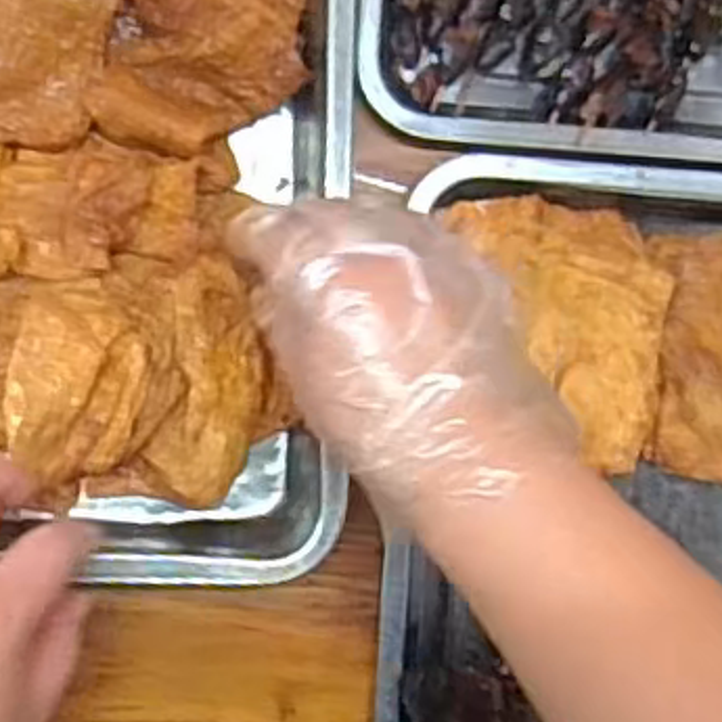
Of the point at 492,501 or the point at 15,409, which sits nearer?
the point at 492,501

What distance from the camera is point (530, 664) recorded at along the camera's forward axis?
0.424 meters

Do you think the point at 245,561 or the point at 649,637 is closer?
the point at 649,637

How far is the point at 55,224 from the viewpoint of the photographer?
0.567 metres

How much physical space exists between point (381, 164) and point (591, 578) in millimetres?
271

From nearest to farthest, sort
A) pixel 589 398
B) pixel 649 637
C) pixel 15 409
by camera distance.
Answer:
pixel 649 637 → pixel 15 409 → pixel 589 398

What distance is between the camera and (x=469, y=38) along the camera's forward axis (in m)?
0.604

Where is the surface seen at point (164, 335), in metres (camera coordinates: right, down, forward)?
(-0.093, -0.012, 0.569)

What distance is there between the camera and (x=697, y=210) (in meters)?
0.638

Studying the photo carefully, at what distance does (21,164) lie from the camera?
22.77 inches

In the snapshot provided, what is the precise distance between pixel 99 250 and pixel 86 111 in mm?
70

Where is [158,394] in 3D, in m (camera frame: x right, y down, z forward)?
(-0.096, 0.015, 0.566)

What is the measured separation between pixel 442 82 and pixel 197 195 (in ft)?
0.454

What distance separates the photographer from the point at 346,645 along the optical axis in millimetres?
611

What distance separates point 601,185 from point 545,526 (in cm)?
25.4

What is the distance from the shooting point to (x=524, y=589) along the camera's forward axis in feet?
1.381

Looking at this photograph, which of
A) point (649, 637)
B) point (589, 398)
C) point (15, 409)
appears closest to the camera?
point (649, 637)

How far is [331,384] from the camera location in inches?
17.83

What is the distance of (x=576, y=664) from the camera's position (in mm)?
413

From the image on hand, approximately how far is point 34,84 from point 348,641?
0.314 m

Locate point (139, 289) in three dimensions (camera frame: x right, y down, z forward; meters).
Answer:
(-0.107, -0.035, 0.574)

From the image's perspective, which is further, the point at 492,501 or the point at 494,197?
the point at 494,197

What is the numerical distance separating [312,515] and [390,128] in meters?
0.196
